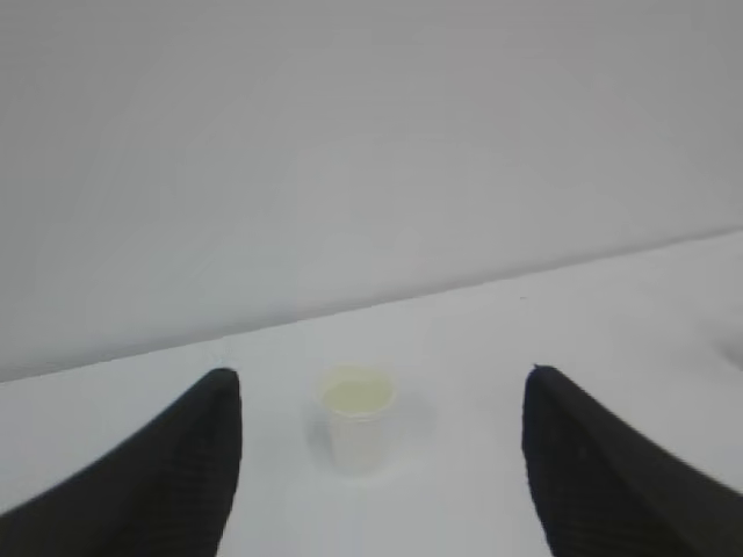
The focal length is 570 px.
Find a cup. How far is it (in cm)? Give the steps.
Location: (356, 395)
Edge pixels: (358, 367), (358, 474)
Size in the image = 474 - 367 = 107 px
True size: about 9.7 cm
Depth = focal length * true size / size in the image = 570 * 9.7 / 107 = 51.7 cm
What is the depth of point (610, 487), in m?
0.081
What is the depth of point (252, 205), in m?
0.674
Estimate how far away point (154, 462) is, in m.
0.083
